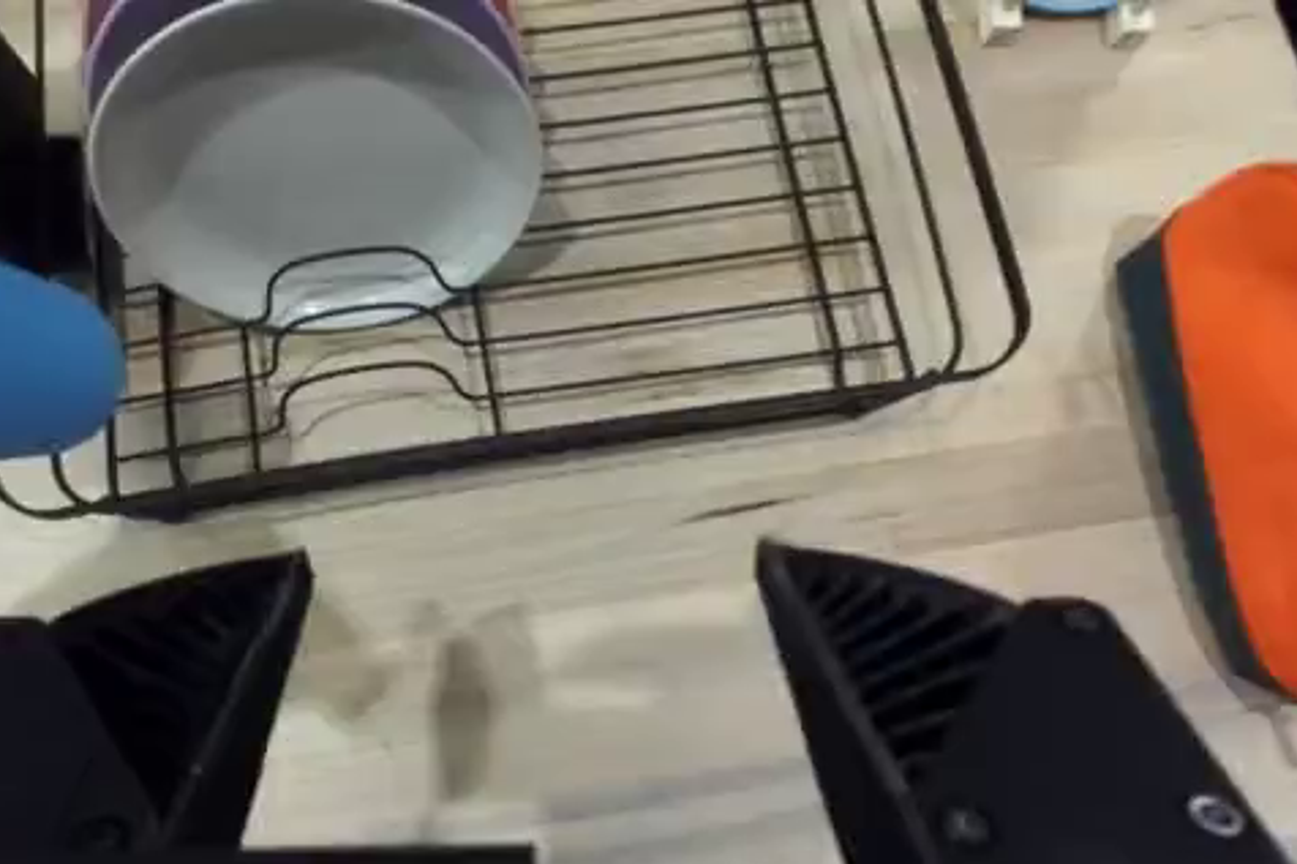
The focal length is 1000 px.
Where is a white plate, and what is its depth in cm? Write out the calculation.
Pixel: (317, 124)
Endpoints: (88, 164), (540, 164)
Apparent span = 540 - 88 = 452 px
Actual span ≈ 17.5 cm
Depth = focal length × actual span / apparent span = 1000 × 17.5 / 452 = 38.7 cm
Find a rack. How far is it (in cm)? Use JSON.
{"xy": [720, 295], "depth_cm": 48.3}
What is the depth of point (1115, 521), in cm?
45.9
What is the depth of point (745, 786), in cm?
43.0
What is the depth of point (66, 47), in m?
0.511
